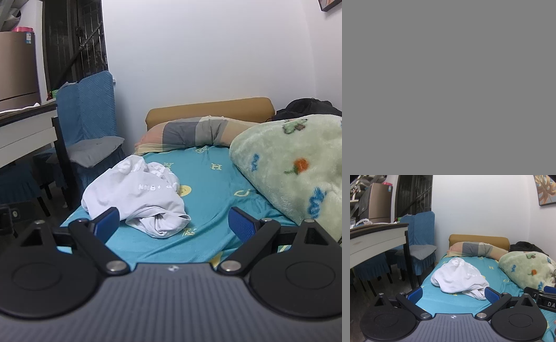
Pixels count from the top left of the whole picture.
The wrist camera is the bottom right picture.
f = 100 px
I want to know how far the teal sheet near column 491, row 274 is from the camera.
63.4 cm.
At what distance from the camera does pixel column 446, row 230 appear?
135.8 cm.
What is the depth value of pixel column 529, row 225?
101.8 cm.
